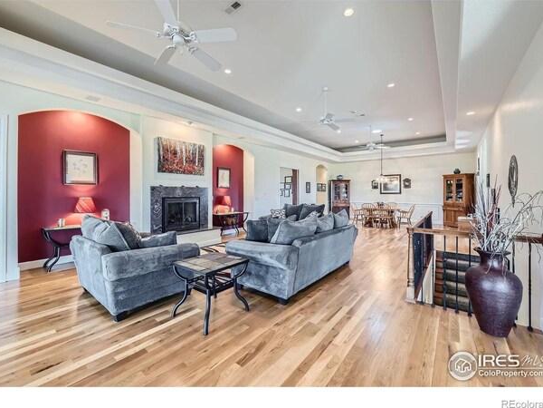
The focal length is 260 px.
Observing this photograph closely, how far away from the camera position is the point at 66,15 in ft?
9.86

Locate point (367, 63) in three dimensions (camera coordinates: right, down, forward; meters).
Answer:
(1.54, -2.25, 4.13)

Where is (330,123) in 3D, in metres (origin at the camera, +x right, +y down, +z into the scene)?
(1.31, -1.77, 5.69)

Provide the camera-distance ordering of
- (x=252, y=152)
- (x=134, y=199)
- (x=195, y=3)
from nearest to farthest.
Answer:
(x=195, y=3) < (x=134, y=199) < (x=252, y=152)

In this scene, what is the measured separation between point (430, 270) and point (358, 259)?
1304mm

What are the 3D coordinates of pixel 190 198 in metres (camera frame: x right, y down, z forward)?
(-2.01, -0.14, 6.35)

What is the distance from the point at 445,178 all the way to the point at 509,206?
7.22 metres

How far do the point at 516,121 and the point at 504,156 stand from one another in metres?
0.94

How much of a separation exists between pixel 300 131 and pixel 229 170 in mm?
2869

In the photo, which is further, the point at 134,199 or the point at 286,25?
the point at 134,199

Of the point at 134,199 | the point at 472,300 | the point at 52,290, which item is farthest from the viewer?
the point at 134,199

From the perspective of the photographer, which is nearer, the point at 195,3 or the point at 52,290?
the point at 195,3

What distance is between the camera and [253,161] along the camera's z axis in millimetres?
8324

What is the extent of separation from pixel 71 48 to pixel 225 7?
259cm

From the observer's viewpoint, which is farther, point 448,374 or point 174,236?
point 174,236

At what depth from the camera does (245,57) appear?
12.8 feet

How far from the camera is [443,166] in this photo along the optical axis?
34.1 feet

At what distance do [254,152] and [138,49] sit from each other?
4.83 metres

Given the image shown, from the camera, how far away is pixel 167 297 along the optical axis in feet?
10.2

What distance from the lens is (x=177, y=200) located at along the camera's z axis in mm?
6058

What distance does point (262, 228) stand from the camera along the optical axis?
354cm

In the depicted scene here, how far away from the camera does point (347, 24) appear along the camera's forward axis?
126 inches

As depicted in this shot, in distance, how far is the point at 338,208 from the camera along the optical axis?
12814 mm
